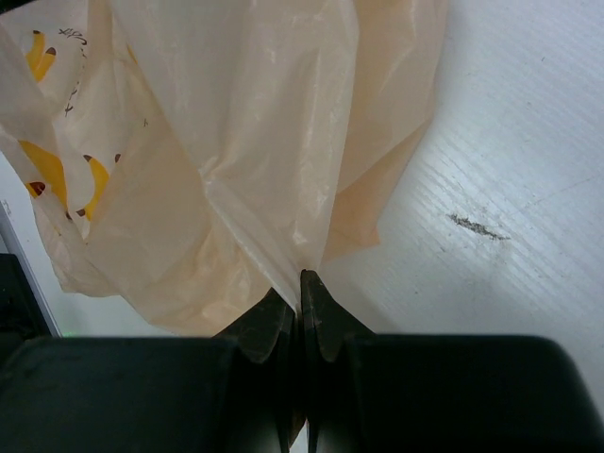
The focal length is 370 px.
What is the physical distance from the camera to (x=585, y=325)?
0.165 m

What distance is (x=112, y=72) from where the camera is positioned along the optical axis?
213mm

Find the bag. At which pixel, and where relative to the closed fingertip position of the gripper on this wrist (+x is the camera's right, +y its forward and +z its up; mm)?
(236, 160), offset (-28, 16, 49)

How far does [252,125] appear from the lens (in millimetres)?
166

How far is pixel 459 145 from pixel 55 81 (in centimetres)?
23.4

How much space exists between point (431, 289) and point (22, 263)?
1.175 feet

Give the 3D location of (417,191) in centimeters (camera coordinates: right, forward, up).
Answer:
(6.4, 20.1, 1.8)

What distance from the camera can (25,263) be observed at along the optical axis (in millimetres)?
339

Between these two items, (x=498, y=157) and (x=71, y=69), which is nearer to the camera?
(x=498, y=157)

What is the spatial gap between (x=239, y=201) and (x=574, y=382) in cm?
13.4

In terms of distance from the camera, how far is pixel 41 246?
331 mm

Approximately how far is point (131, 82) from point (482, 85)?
193 mm

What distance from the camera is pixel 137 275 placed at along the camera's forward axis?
20.5cm

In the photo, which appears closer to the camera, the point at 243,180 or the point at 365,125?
the point at 243,180

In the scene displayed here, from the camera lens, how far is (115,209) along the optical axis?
0.675 ft

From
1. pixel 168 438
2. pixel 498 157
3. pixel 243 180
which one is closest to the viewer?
pixel 168 438

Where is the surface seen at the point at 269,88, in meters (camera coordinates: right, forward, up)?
(-0.013, 0.167, 0.062)

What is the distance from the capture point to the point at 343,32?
6.56 inches
